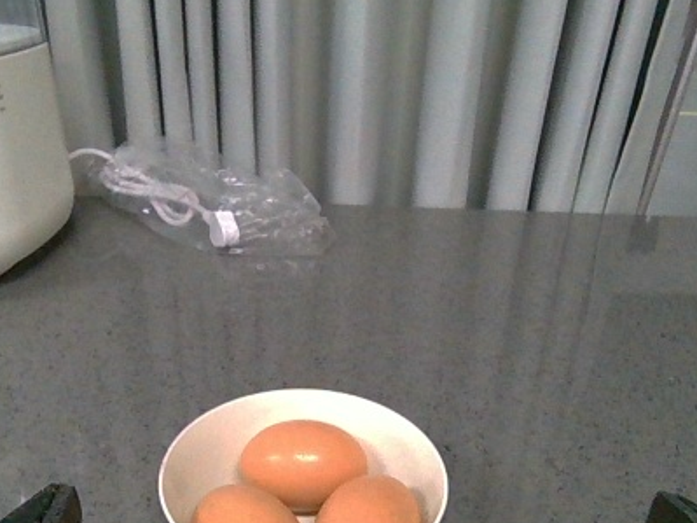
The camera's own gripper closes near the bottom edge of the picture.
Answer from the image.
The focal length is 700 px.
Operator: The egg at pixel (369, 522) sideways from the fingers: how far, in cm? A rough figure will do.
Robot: My estimate is 2 centimetres to the right.
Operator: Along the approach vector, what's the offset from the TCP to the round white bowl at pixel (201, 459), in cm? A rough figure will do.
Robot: That'd be 17 centimetres.
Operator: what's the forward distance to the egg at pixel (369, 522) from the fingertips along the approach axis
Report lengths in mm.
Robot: 122 millimetres in the pointing direction.
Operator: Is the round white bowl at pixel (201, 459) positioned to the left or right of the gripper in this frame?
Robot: Should be left.
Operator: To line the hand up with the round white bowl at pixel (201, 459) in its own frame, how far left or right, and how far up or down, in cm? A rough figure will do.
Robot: It's 5 centimetres to the left and 13 centimetres down in the gripper's frame.
